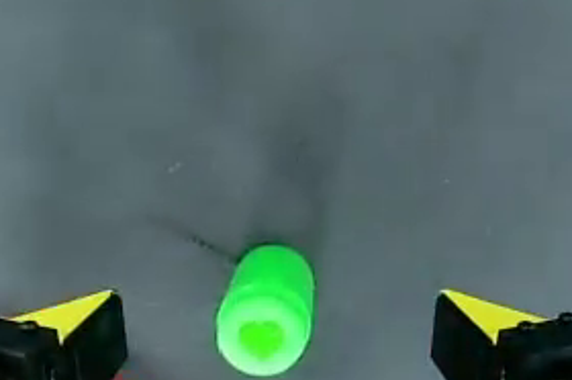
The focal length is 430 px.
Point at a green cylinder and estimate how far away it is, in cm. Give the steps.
Pixel: (264, 309)
Edge pixels: (225, 294), (313, 328)
Size in the image = √((313 − 225)² + (328 − 294)²) = 94 px
Actual size ≈ 2.4 cm
Depth = focal length × actual size ÷ size in the image = 430 × 2.4 ÷ 94 = 11.0 cm
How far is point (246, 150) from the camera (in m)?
0.152
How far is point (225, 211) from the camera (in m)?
0.151
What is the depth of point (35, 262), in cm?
15.1
